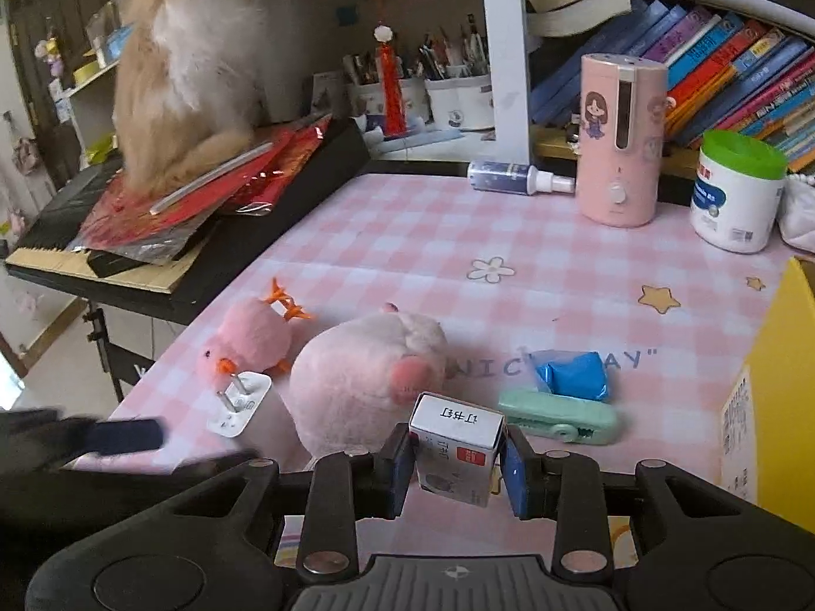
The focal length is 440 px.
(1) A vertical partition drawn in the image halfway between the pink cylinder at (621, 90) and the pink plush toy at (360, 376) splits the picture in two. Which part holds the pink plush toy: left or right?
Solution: left
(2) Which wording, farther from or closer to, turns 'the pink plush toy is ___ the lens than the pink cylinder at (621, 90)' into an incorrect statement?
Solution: farther from
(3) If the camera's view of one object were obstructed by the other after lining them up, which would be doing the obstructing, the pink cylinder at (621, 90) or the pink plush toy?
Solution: the pink plush toy
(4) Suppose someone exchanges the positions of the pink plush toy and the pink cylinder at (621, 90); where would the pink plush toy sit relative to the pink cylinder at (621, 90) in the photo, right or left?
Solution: right
